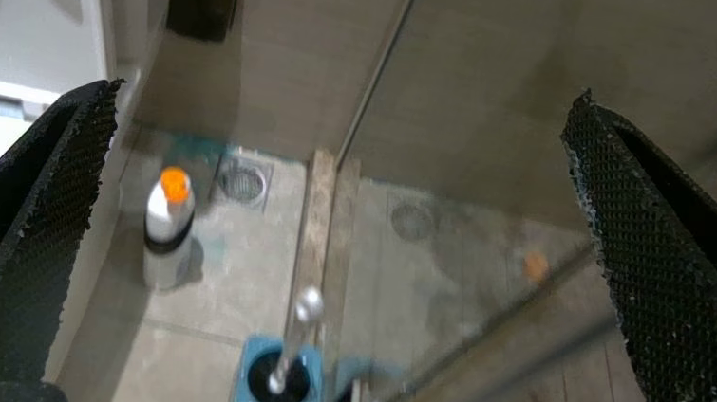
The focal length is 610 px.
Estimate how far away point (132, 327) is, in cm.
92.1
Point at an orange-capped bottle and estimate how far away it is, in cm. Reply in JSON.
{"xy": [167, 227], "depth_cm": 81.3}
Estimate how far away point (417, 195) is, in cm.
113.0
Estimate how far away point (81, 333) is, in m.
0.90
